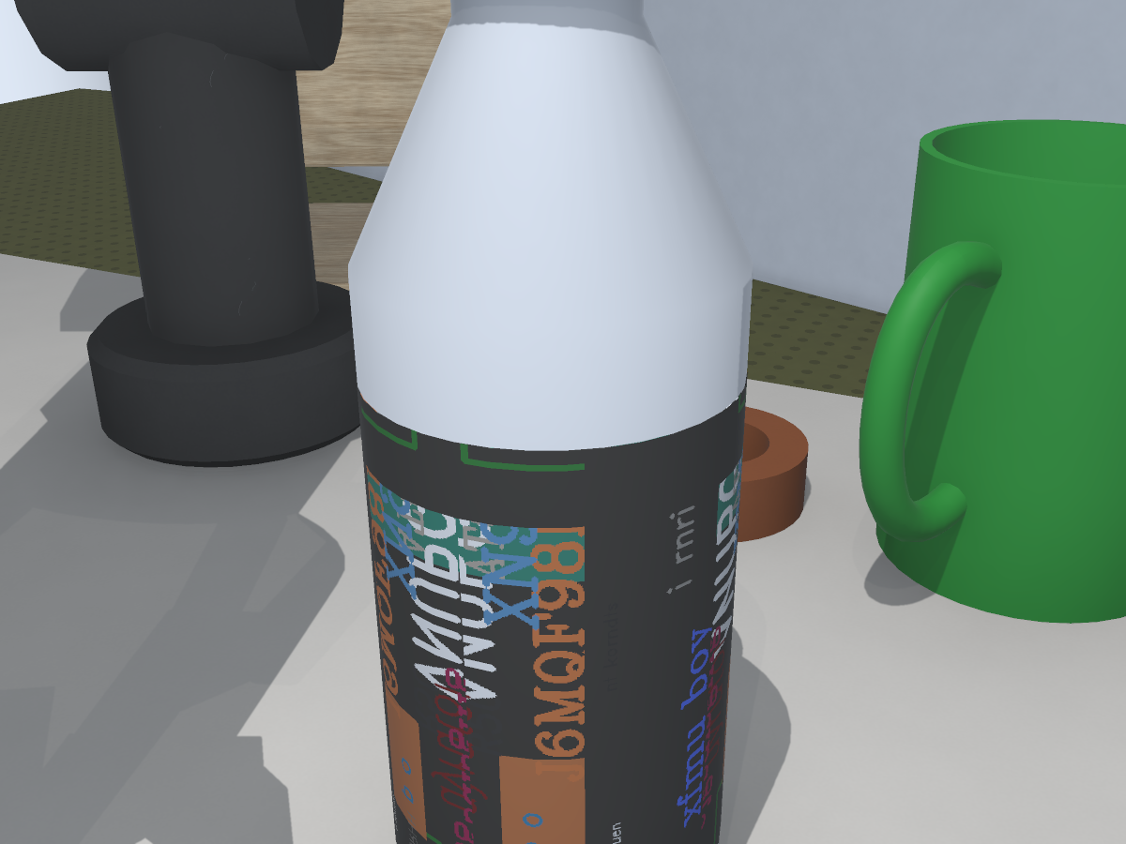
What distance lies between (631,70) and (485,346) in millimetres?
40

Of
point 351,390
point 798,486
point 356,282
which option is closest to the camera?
point 356,282

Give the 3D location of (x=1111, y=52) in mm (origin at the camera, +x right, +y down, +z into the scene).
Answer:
(1023, -691, 2264)

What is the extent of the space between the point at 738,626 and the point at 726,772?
0.178 ft

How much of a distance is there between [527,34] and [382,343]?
4.5 centimetres

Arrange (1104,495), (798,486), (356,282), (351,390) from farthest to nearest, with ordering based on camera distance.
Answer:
(351,390)
(798,486)
(1104,495)
(356,282)

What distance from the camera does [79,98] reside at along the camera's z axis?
5.512 metres

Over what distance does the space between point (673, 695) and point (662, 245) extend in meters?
0.069

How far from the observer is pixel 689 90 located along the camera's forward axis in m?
2.992

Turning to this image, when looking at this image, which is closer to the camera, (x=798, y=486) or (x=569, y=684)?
(x=569, y=684)

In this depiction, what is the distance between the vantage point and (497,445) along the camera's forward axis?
0.524ft

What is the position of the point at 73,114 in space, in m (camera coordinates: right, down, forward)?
(-2.077, -1.304, 5.151)

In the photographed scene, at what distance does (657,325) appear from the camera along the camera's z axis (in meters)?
0.156

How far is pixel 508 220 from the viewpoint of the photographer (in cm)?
15.3

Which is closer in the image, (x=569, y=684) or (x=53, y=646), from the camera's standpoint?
(x=569, y=684)

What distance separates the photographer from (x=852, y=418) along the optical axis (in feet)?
1.362

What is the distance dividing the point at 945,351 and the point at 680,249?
0.156 metres

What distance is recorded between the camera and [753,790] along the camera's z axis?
0.249 m

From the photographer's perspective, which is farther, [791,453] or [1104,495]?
[791,453]

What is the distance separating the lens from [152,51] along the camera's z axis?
349mm

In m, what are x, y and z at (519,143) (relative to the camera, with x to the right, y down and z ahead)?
(-0.005, -0.035, 0.153)

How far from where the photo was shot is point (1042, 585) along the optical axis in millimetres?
299

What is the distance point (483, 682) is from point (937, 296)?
0.142 meters
